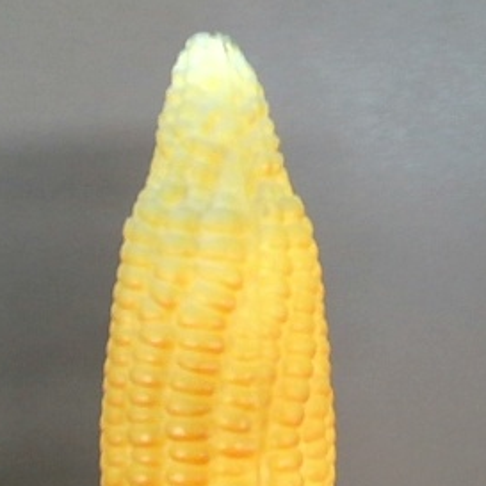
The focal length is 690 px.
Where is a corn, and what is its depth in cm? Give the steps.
Position in the image: (216, 428)
Edges: (105, 378), (328, 378)
Apparent size = 328 - 105 = 223 px
Physical size ≈ 4.0 cm
Depth = focal length × physical size / apparent size = 690 × 4.0 / 223 = 12.4 cm
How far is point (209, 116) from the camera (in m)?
0.122
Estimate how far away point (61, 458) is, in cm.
39.9
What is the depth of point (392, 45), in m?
0.344
